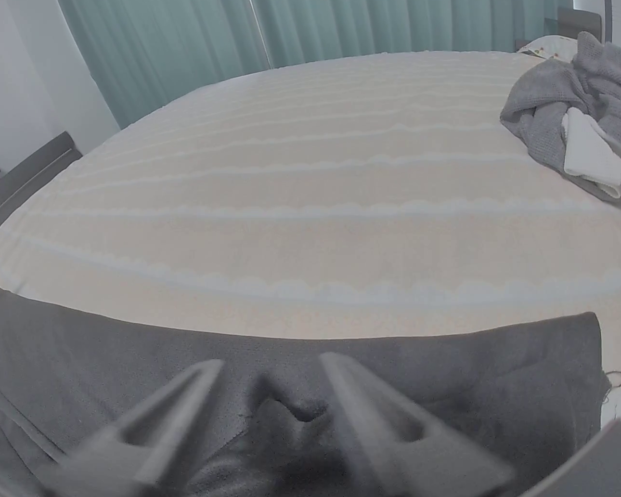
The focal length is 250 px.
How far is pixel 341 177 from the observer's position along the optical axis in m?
0.235

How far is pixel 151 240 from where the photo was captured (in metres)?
0.214

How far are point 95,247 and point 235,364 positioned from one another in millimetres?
240

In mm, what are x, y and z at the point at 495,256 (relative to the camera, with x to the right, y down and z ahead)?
(122, 7, 149)

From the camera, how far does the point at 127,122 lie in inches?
67.11

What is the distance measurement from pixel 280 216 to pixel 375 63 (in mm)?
731

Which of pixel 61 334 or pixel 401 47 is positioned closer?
pixel 61 334

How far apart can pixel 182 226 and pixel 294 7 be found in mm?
1408

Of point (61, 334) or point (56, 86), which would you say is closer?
point (61, 334)

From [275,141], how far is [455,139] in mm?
226

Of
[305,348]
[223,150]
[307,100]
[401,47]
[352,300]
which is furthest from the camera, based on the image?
[401,47]

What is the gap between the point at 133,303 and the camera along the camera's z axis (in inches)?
6.40

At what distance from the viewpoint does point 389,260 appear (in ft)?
0.531

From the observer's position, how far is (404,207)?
7.61 inches

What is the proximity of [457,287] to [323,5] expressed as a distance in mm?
1445

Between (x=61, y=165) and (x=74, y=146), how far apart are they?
0.668ft

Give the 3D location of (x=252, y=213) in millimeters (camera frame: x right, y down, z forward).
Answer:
(-52, -32, 219)

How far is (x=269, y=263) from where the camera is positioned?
0.574ft

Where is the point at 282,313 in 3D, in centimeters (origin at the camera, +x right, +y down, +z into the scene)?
(-1.6, 3.9, 14.7)

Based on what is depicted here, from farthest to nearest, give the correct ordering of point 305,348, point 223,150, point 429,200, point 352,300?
point 223,150
point 429,200
point 352,300
point 305,348

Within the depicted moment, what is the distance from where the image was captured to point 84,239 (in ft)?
0.791

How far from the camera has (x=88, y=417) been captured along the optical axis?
97 mm

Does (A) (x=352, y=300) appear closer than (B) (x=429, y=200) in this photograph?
Yes
